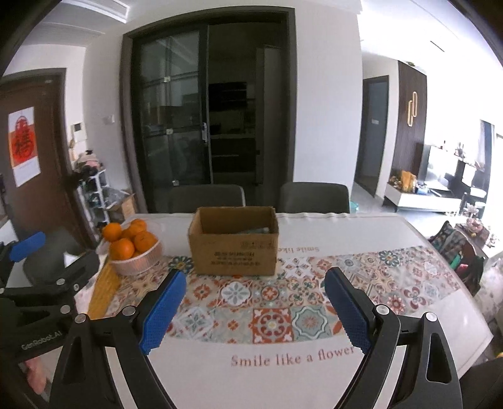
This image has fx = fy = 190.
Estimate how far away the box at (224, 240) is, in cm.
49.0
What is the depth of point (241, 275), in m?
0.547
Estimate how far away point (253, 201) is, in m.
2.590
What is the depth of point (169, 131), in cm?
153.6
